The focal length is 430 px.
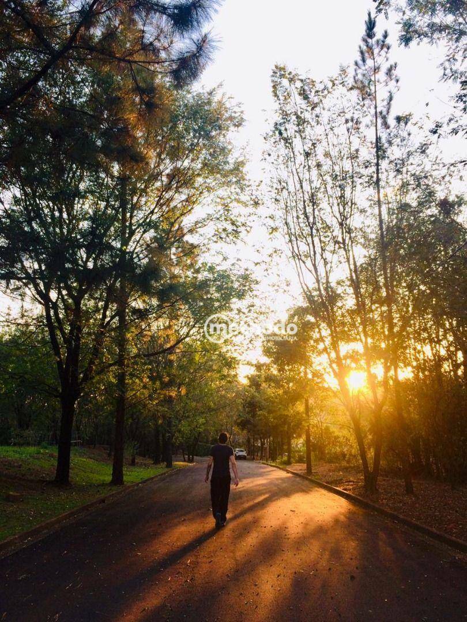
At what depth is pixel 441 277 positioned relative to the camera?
31.6 feet

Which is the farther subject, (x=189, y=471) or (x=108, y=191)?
(x=189, y=471)

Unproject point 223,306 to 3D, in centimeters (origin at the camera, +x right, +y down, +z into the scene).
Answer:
(-36, -17, 1523)

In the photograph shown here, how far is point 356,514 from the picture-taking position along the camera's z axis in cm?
1080

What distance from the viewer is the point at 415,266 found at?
10703 millimetres

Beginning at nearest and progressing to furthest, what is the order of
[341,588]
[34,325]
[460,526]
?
[341,588] < [460,526] < [34,325]

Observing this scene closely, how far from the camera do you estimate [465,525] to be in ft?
27.8

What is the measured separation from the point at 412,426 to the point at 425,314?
24.7ft

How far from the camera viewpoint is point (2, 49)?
6.05 metres

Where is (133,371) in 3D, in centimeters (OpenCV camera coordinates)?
(-340, 207, 1454)

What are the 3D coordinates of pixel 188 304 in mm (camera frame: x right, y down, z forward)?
(-1422, -190, 13438)

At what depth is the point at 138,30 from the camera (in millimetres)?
6469

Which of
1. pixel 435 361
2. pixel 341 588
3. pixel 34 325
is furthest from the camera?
pixel 435 361

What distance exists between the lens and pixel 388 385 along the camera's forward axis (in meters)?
15.8

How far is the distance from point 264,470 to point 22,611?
28.3 meters

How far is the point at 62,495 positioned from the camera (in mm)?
12586

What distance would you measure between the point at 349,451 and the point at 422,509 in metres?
18.5

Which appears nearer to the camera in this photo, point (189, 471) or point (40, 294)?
point (40, 294)

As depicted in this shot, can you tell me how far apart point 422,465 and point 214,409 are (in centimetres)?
2084

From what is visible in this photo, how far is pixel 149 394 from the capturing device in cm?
1842

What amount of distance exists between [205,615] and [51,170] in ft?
22.7

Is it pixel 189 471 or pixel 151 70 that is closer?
pixel 151 70

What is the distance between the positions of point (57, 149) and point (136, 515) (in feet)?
26.6
